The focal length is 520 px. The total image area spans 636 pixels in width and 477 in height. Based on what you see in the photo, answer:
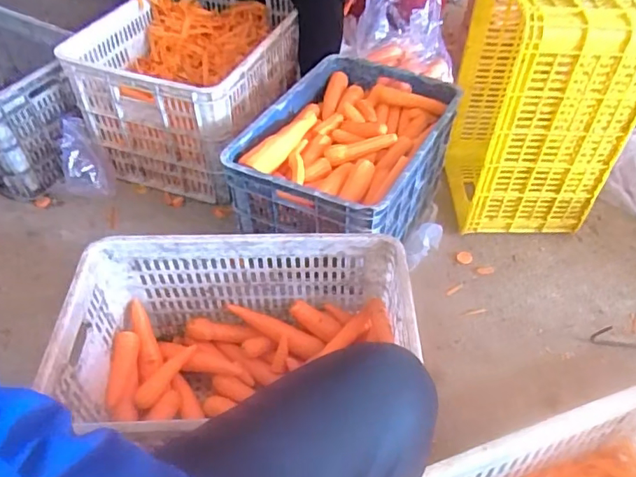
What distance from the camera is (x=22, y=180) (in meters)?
1.390

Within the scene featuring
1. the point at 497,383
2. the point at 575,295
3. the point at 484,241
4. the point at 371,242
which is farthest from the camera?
the point at 484,241

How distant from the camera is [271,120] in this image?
1255mm

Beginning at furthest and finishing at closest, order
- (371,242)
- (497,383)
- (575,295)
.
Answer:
(575,295), (497,383), (371,242)

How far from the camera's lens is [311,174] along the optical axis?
1.168 m

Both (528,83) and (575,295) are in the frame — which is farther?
(575,295)

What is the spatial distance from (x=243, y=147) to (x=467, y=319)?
1.981 feet

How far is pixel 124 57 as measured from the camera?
1.495 meters

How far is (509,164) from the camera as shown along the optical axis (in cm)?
117.3

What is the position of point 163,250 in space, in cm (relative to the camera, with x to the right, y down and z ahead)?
(-25.9, 2.6, 90.6)

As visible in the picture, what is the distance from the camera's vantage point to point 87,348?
0.847 m

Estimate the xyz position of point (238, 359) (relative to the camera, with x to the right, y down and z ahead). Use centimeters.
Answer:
(-14.8, 23.1, 96.8)

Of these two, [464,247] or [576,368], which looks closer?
[576,368]

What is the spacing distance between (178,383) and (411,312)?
46.3 cm

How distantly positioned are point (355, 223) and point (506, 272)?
46.1cm

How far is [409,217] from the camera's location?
4.070 ft

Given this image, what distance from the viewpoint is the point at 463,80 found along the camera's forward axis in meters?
1.425

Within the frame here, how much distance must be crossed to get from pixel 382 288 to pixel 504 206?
464mm

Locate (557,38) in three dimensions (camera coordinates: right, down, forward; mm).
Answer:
(444, -362, 1000)

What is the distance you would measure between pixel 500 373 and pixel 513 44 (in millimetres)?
807

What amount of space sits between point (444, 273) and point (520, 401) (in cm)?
35.8

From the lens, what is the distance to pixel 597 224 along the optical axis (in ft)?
4.458

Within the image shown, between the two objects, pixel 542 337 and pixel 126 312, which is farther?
pixel 542 337
